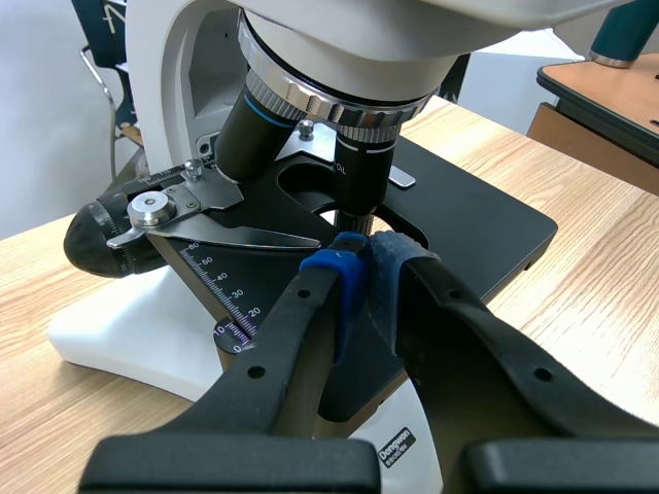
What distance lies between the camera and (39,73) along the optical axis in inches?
45.00

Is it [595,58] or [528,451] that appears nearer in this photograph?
[528,451]

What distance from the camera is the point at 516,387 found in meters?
0.067

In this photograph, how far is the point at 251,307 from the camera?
0.134m

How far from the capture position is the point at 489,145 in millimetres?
602

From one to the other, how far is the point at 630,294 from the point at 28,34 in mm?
1467

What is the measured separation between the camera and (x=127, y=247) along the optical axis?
0.223 m

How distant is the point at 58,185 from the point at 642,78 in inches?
62.10

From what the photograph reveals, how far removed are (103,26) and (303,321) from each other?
127.8cm

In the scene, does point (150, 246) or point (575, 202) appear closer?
point (150, 246)

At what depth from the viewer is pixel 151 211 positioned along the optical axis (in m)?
0.154

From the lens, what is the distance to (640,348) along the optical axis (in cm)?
35.8

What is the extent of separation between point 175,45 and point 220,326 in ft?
0.398

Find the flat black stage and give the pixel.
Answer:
(463, 216)

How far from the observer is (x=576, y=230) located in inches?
18.60

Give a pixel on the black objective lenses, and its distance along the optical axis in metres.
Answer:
(269, 124), 0.134 metres

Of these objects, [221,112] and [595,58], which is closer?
[221,112]

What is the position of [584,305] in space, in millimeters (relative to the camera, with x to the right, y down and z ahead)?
(245, 50, 391)

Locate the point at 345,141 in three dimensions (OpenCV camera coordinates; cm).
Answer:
(0.4, -3.9, 13.9)

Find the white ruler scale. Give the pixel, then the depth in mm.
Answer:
(221,289), 139 mm
